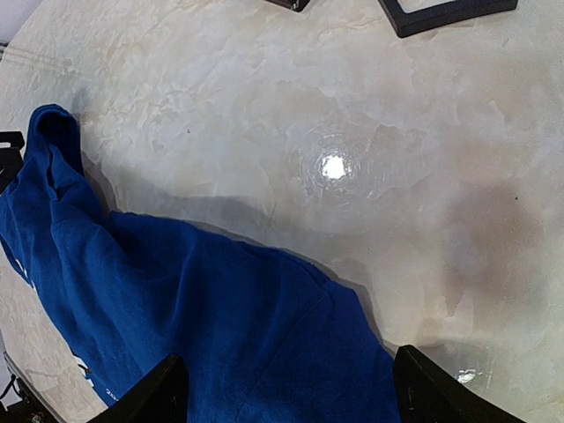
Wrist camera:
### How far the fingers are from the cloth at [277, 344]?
0.6 inches.

